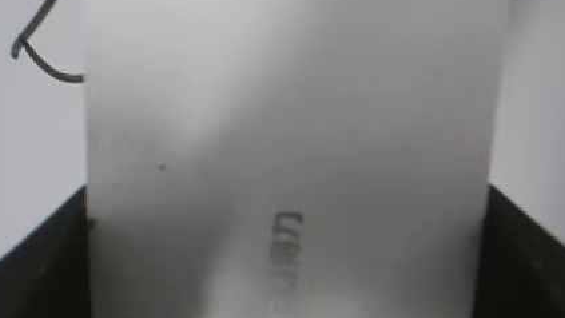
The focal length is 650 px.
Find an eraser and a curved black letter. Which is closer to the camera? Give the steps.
Eraser: pixel (297, 55), depth: about 9.8 cm
Curved black letter: pixel (52, 71), depth: about 21.2 cm
Depths: 9.8 < 21.2
Closer: eraser
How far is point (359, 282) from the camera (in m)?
0.105
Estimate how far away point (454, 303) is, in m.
0.106
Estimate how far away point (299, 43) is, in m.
0.098
